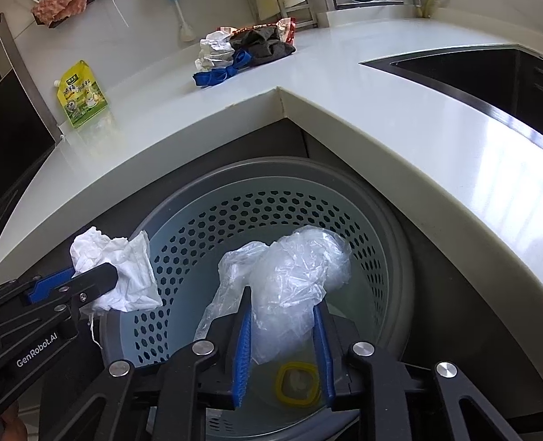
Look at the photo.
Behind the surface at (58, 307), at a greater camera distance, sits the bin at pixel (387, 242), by 79 millimeters.
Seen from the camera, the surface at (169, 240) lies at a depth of 294 millimeters.
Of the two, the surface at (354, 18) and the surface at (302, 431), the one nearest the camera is the surface at (302, 431).
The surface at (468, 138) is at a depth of 125 millimeters.
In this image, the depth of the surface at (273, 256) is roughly 127 millimeters.
